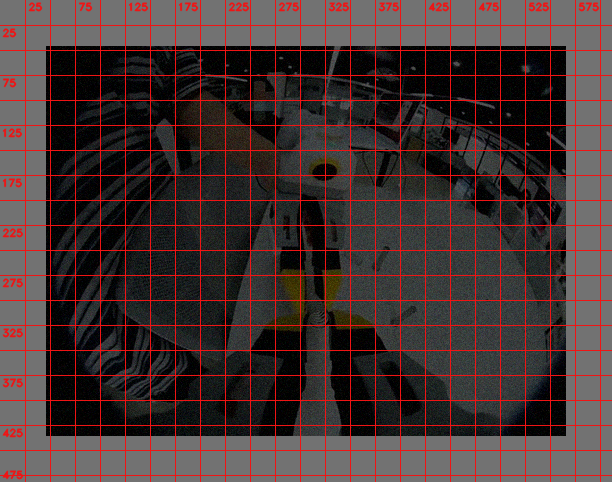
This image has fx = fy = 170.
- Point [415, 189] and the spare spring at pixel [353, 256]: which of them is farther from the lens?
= point [415, 189]
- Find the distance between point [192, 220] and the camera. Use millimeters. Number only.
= 230
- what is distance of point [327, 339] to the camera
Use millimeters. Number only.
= 214
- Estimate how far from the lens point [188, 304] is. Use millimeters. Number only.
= 177
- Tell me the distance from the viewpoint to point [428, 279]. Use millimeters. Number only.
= 303
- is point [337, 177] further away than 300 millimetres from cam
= No
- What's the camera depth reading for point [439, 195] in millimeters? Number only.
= 2730
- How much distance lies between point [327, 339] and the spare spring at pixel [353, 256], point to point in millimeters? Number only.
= 167
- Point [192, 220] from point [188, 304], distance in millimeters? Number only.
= 134
